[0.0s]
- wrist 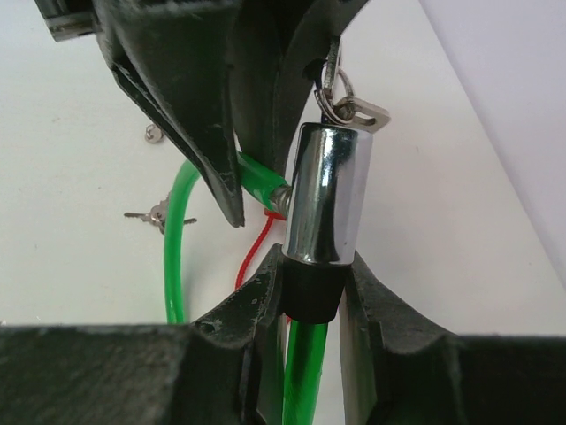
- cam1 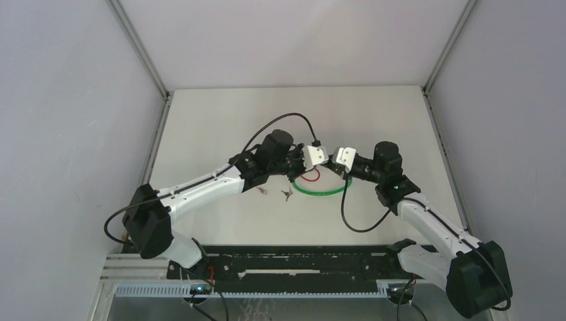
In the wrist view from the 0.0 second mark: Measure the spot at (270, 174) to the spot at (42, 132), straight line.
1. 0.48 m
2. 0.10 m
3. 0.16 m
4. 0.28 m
4
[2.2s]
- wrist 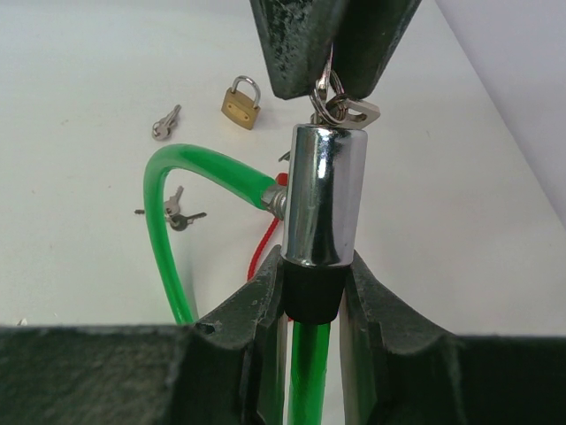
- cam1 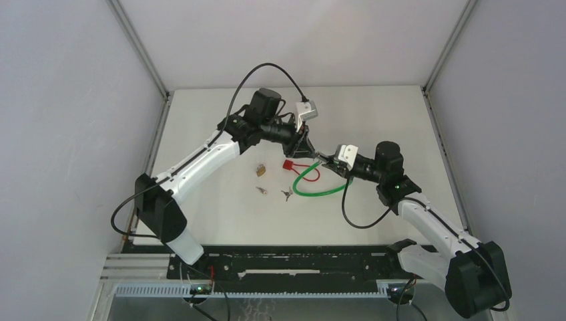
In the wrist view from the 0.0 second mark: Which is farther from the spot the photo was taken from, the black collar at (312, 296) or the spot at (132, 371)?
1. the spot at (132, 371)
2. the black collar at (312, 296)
2
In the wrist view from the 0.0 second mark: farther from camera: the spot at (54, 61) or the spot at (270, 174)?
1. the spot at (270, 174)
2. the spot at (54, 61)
2
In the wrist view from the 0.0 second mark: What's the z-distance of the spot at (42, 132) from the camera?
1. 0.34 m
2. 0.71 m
1
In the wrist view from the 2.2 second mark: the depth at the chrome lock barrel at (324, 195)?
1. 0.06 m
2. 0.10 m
2
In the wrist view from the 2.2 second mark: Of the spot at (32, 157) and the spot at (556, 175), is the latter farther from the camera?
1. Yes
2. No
1
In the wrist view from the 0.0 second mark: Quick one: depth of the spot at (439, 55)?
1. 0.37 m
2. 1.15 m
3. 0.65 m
3
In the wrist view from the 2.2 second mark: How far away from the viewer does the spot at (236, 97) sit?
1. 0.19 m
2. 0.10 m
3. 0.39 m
3
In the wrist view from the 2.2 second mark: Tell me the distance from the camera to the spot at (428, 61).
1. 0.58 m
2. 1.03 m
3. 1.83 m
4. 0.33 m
1
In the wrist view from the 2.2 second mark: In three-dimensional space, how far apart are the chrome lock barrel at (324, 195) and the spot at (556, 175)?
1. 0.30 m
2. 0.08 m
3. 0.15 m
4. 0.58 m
4
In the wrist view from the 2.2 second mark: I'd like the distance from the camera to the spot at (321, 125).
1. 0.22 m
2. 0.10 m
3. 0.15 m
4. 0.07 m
2
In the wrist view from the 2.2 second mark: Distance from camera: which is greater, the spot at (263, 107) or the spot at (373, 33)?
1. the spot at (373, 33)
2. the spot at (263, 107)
2
